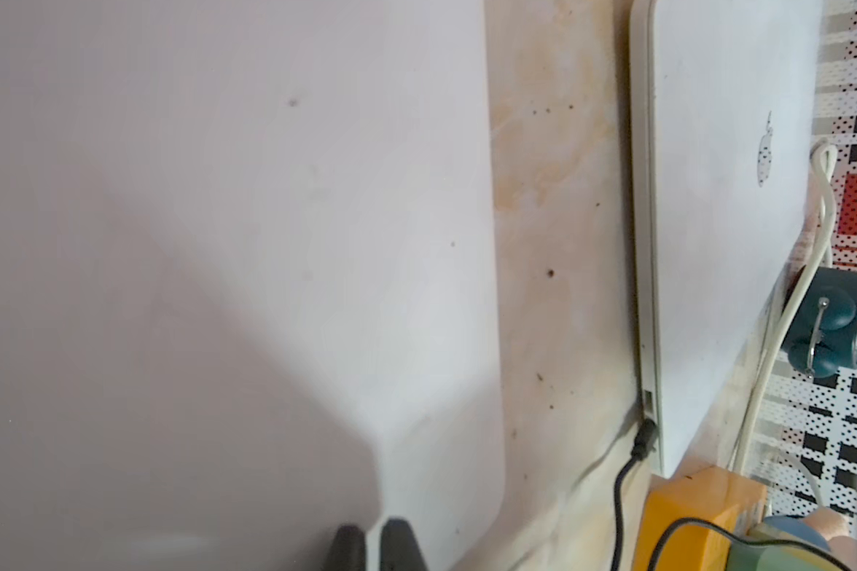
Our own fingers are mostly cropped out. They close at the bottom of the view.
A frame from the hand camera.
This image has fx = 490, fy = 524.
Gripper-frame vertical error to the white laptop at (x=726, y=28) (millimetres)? Go 81 millimetres up.
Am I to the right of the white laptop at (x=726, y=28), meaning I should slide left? No.
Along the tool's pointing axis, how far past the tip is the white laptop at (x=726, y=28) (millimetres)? About 164 millimetres along the axis.
